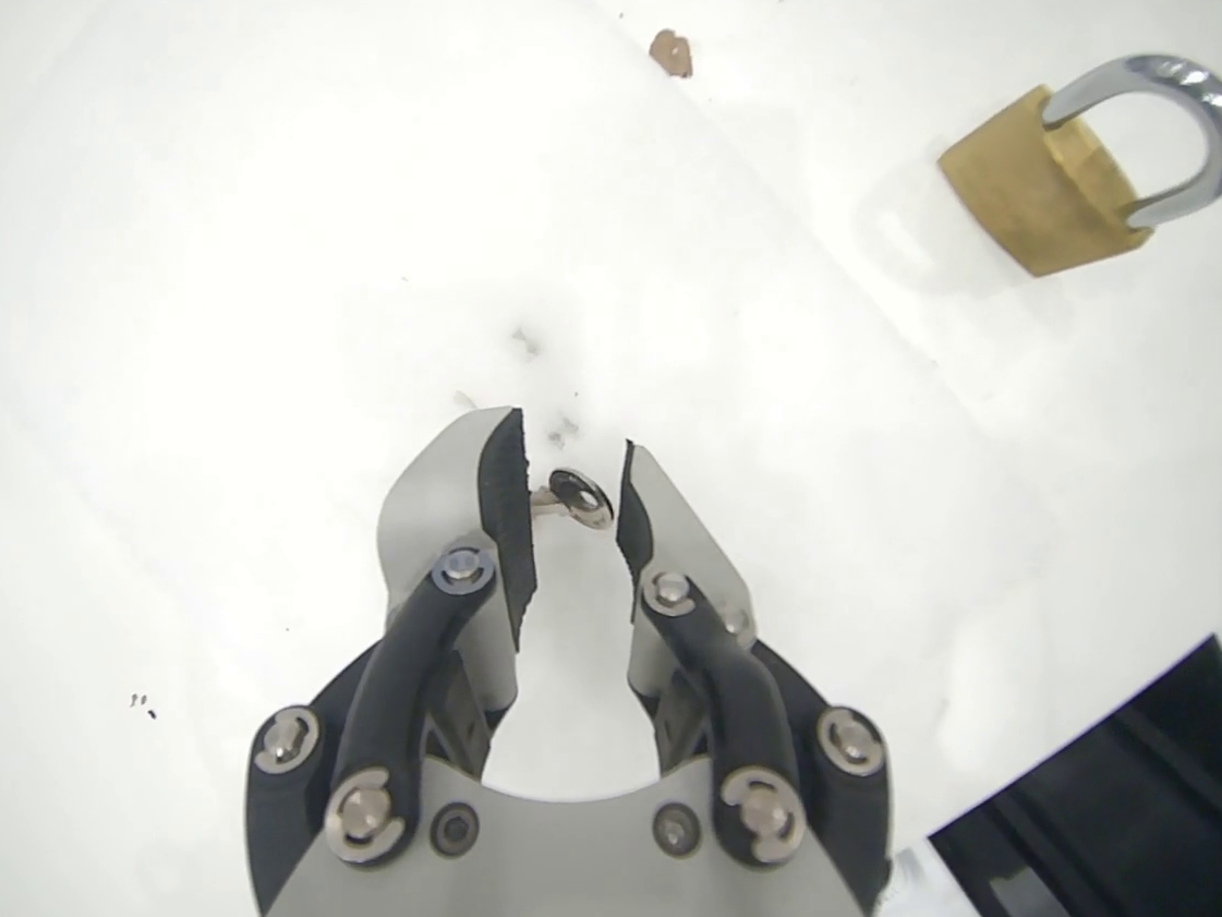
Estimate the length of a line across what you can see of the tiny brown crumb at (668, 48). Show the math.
True size ≈ 1.5 cm
Edges: (655, 35), (692, 72)
Size in pixels = √((692 − 655)² + (72 − 35)²) = 52 px
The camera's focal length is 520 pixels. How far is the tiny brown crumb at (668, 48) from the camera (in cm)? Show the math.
Distance = focal length × true size ÷ size in pixels = 520 × 1.5 ÷ 52 = 15.0 cm
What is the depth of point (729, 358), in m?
0.147
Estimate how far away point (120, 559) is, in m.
0.157
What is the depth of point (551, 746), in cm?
15.7
